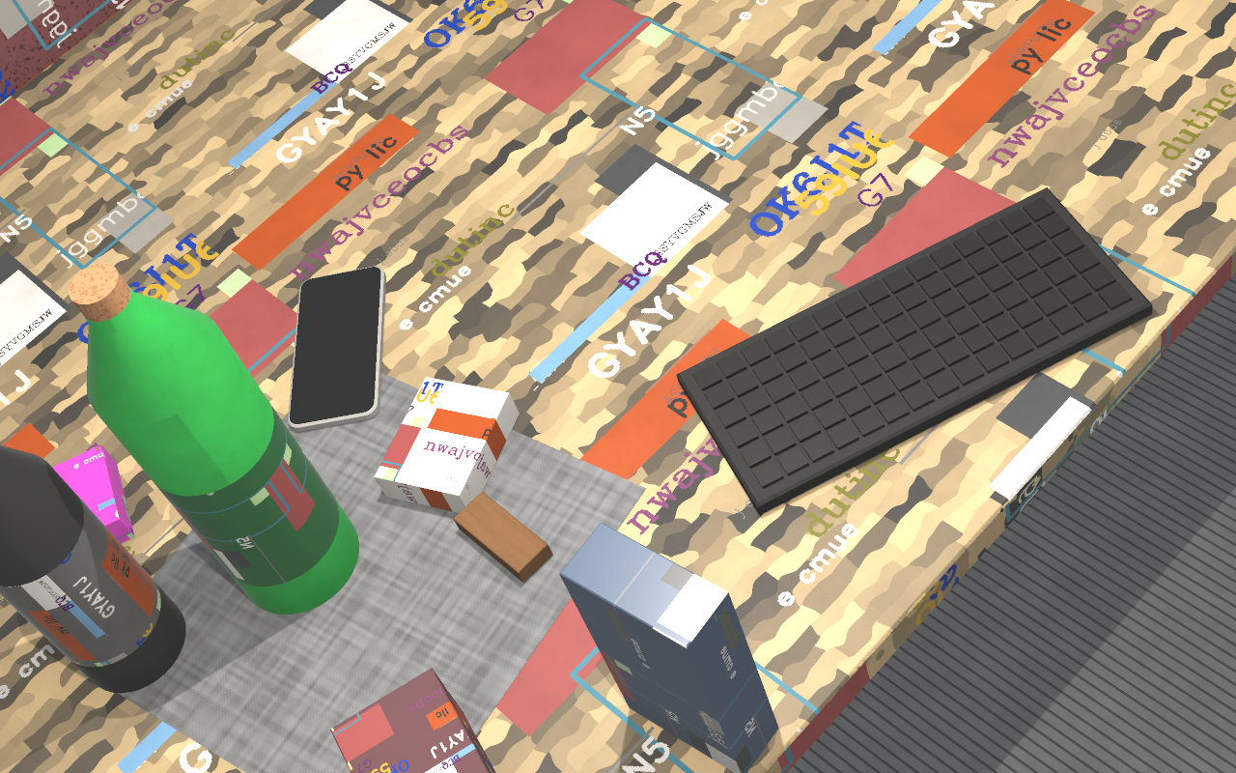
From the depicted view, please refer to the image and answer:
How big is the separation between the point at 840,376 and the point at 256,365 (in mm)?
461

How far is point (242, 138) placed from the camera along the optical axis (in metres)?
1.49

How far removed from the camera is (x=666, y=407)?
1216 millimetres

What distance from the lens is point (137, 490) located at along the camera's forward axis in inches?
50.63

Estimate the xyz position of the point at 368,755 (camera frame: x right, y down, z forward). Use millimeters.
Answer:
(-150, 222, 1033)

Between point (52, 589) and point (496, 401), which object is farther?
point (496, 401)

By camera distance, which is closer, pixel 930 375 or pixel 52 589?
pixel 52 589

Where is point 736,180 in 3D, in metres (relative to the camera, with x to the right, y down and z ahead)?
(0.092, -0.160, 1.328)

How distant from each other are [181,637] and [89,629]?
87mm

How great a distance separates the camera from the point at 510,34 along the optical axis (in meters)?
1.49

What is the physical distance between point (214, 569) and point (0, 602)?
0.17 meters

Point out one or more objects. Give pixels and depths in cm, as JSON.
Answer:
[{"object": "phone", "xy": [338, 349], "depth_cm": 131.0}, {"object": "box", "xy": [672, 646], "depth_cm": 91.9}]

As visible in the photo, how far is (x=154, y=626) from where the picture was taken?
115.8cm

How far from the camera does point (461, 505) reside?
119.1 centimetres

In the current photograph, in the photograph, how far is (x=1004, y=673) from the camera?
5.890 ft

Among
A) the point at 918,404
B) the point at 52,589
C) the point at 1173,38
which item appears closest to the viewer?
the point at 52,589

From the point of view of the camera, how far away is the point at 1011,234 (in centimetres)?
121.6

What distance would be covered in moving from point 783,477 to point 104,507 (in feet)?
1.63
